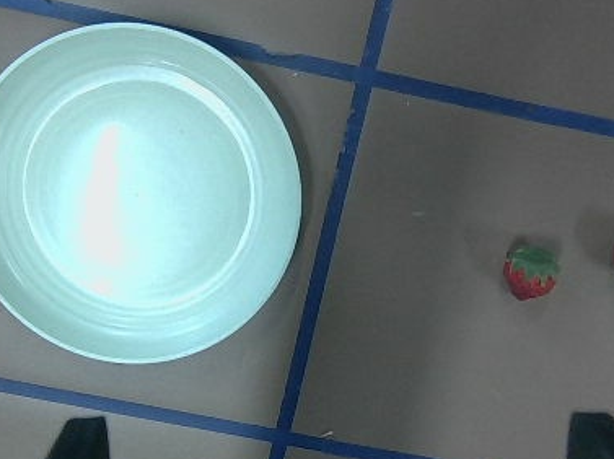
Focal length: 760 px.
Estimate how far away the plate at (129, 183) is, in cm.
44.2
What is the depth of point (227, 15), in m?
0.438
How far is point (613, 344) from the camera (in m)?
0.486
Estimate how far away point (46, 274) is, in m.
0.459
